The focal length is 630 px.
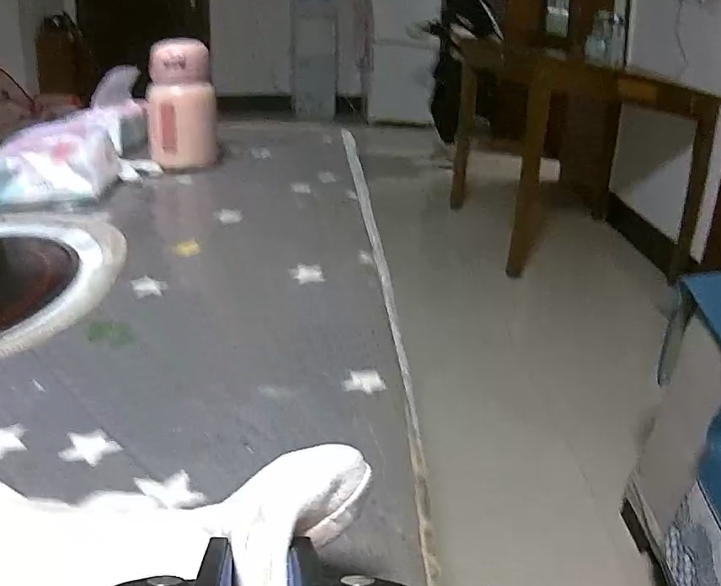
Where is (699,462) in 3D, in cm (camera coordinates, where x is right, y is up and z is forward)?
(56.1, -24.3, 88.4)

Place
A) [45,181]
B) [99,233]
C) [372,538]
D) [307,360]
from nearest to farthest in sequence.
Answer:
[372,538], [307,360], [99,233], [45,181]

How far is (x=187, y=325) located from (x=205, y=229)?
0.17 m

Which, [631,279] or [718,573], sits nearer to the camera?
[718,573]

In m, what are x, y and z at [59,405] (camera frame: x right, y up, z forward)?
(-0.154, -0.055, 0.291)

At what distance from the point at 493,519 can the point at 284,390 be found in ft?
3.11

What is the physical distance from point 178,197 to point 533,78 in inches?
64.83

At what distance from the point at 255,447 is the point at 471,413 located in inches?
48.44

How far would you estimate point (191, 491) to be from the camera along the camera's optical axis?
246mm

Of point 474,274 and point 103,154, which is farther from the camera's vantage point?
point 474,274

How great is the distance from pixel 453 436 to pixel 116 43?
4148mm

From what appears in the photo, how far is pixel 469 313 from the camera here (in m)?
1.90

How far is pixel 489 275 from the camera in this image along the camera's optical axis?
218.1cm

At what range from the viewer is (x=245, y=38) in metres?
4.42

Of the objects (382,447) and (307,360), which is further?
(307,360)

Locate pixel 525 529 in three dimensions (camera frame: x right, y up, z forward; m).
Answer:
(0.329, -0.438, 1.115)

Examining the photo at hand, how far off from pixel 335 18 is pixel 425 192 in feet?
7.05

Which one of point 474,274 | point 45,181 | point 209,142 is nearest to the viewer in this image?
point 45,181

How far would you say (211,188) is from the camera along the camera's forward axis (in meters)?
0.64

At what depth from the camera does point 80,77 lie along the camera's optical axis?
3.97 meters

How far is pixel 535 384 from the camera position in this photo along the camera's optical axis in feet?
5.21

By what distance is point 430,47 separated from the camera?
4173 millimetres

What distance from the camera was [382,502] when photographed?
251 mm
